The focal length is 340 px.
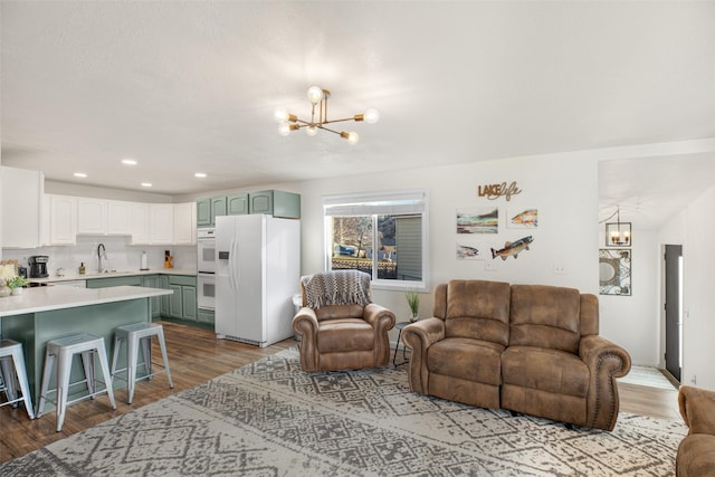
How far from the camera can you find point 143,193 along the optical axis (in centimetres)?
645

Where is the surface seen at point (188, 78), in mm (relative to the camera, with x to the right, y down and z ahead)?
(-987, -932, 1968)

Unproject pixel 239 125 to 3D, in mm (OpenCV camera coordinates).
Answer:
(-968, -927, 2771)

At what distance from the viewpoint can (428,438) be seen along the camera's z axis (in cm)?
240

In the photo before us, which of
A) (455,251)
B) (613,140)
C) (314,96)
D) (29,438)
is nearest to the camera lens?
(314,96)

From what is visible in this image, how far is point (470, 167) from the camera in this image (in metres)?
4.06

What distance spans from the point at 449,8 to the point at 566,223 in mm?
2984

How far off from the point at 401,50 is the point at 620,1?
0.89 metres

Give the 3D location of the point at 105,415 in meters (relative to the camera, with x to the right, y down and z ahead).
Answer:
(-2.02, 1.41, 2.70)

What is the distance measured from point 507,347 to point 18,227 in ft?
16.9

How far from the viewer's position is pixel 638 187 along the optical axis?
4078mm

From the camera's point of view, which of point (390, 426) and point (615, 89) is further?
point (390, 426)

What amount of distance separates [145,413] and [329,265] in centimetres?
284

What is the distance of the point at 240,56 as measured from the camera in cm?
173

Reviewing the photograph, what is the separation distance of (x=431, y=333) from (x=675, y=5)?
2.61 meters

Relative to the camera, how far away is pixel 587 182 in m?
3.49

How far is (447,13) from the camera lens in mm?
1416

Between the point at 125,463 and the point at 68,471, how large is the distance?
30 cm

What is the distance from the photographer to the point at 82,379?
299 cm

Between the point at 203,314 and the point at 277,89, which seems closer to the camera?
the point at 277,89

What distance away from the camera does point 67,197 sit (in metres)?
5.09

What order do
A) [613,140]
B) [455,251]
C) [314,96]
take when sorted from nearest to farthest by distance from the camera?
[314,96] < [613,140] < [455,251]

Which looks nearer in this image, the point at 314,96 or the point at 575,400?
the point at 314,96
